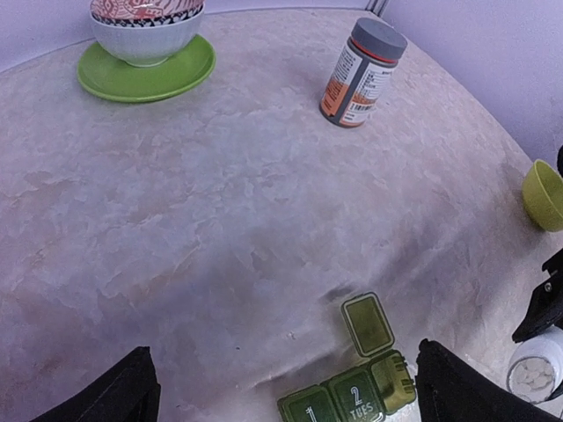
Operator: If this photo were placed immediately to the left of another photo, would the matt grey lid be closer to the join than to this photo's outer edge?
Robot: Yes
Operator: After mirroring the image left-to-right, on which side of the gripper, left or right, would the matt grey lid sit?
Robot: Left
